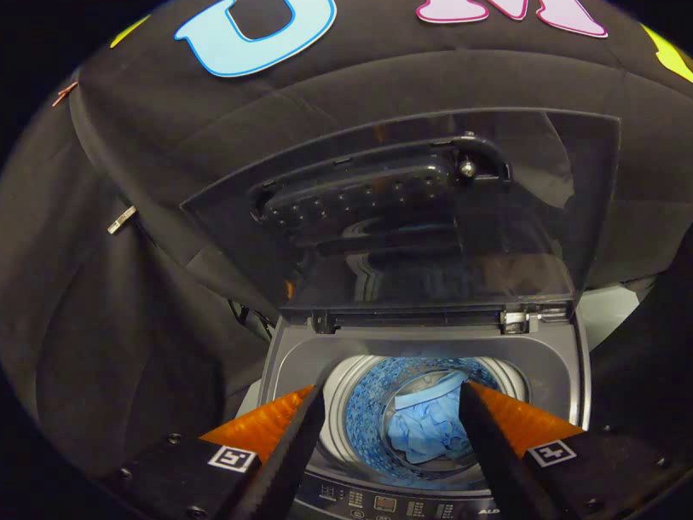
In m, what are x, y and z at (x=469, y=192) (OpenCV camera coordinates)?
(0.074, -0.050, 0.157)

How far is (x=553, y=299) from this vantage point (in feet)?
0.664

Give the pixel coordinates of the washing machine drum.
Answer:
(428, 422)

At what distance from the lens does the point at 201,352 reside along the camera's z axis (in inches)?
36.64

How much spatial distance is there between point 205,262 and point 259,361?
661 millimetres

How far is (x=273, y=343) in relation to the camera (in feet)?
1.092

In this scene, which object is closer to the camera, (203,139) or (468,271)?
(468,271)

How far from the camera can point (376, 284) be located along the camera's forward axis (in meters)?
0.258

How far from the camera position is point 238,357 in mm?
1096

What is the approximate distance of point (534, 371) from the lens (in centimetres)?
21.0

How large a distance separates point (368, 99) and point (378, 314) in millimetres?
390

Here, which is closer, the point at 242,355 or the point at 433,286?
the point at 433,286

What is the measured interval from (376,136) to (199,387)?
3.965 feet

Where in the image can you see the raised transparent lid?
(428, 217)

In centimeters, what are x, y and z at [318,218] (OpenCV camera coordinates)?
(-2.0, -3.3, 19.4)

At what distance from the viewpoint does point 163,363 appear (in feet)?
2.478

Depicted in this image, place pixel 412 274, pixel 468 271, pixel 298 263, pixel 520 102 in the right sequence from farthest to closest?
1. pixel 520 102
2. pixel 298 263
3. pixel 412 274
4. pixel 468 271

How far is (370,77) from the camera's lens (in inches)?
14.17

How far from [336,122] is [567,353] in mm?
511
